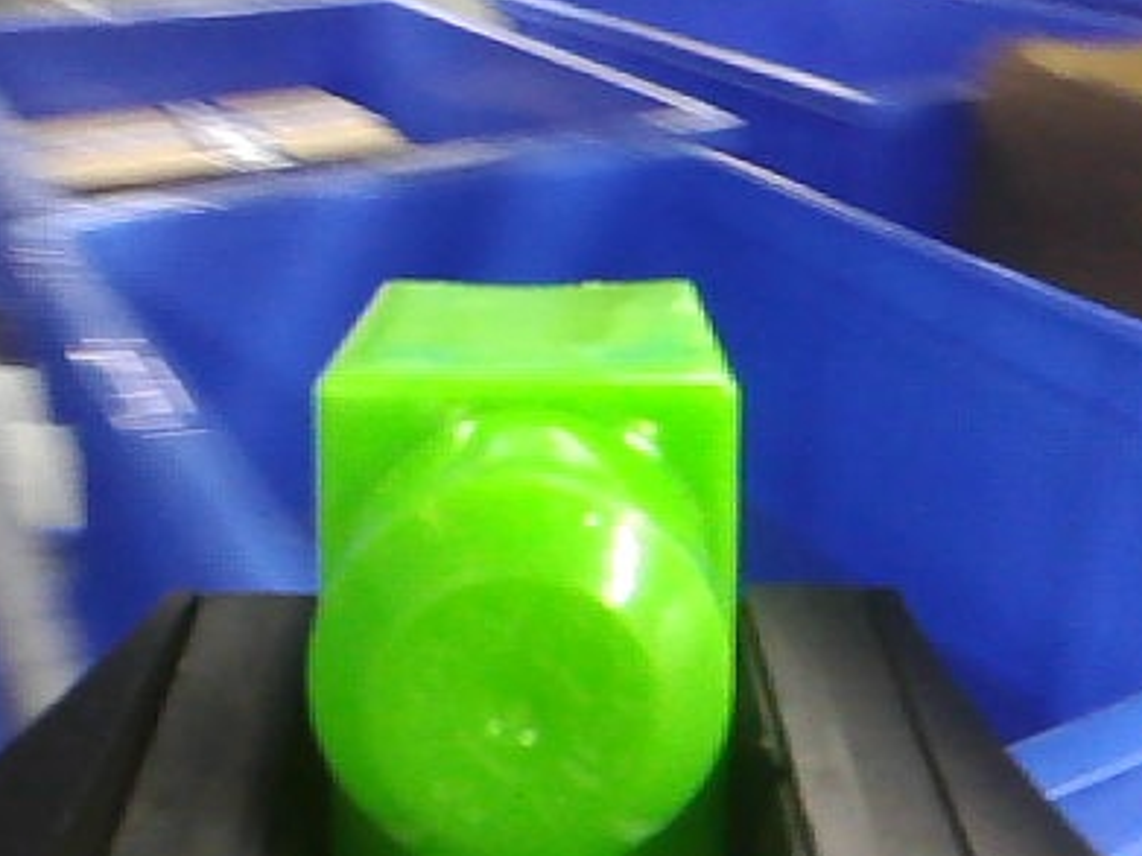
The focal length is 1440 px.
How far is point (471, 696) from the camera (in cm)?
9.4
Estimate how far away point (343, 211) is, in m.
0.63
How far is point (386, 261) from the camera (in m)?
0.65
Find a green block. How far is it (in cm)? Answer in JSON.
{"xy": [527, 442], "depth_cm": 9.9}
